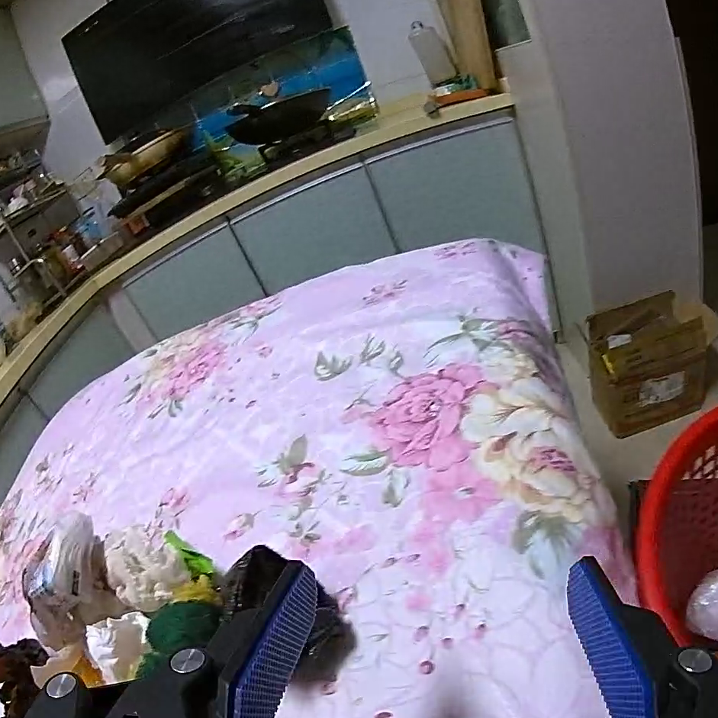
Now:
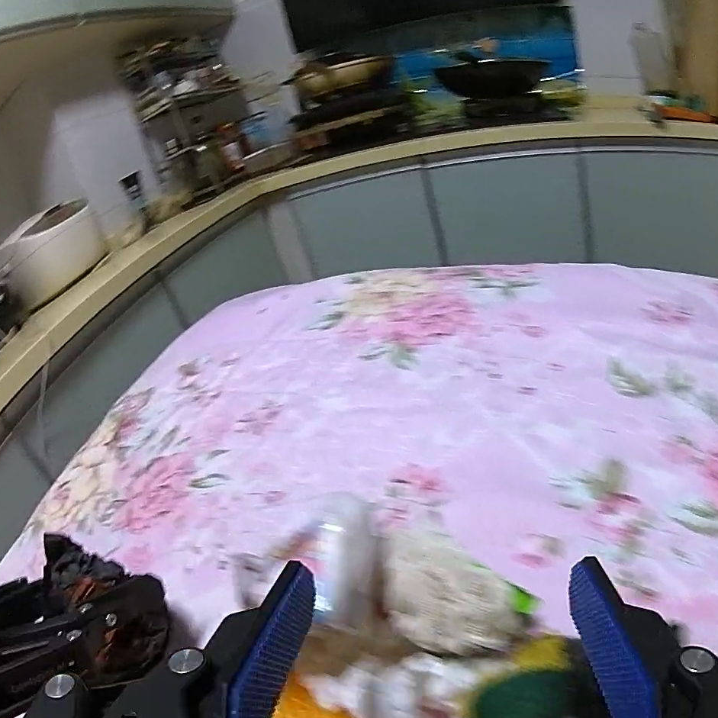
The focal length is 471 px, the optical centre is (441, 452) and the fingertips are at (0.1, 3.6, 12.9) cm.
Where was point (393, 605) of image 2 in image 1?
[112, 582]
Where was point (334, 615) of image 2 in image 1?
[56, 589]
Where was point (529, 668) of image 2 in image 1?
[175, 603]
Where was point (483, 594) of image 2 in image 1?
[161, 560]
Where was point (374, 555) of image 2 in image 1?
[90, 548]
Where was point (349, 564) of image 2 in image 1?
[66, 556]
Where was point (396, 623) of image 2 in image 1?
[119, 594]
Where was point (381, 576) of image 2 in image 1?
[102, 563]
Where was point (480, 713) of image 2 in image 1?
[151, 642]
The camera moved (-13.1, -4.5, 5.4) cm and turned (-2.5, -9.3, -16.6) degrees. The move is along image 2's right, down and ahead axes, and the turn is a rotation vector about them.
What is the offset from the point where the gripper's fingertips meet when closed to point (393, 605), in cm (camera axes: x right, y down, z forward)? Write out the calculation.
In image 1: (112, 582)
Lens distortion: too large to triangulate
Estimated depth ≈ 16.8 cm
Right of the camera ≈ -1.8 cm
Down from the camera ≈ 5.7 cm
From the fingertips = (right, down, depth) - fingertips = (-1.8, 5.7, 16.8) - (0.1, 3.6, 12.9) = (-1.9, 2.1, 3.9) cm
Between the fingers? no
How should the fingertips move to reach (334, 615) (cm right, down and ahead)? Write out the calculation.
In image 1: (56, 589)
Lens distortion: too large to triangulate
Estimated depth ≈ 14.3 cm
Right of the camera ≈ -3.5 cm
Down from the camera ≈ 5.3 cm
From the fingertips = (right, down, depth) - fingertips = (-3.5, 5.3, 14.3) - (0.1, 3.6, 12.9) = (-3.6, 1.7, 1.4) cm
Between the fingers? no
